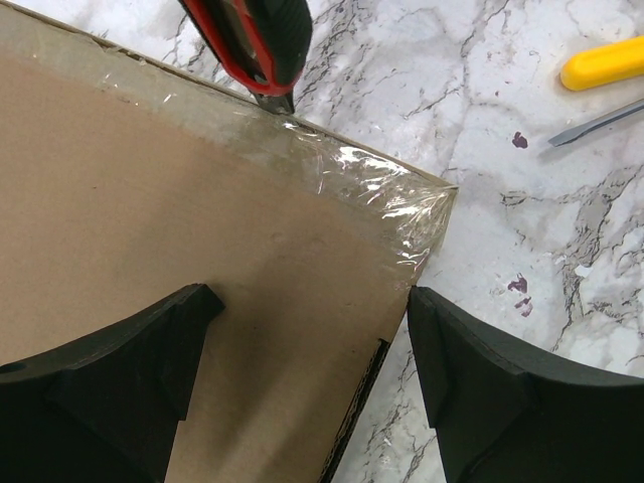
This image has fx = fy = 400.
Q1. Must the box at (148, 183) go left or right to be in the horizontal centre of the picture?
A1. right

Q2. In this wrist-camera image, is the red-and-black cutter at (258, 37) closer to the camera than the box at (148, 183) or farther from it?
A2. closer

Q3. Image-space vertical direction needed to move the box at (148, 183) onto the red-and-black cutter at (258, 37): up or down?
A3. up

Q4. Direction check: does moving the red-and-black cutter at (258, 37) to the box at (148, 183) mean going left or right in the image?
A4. left

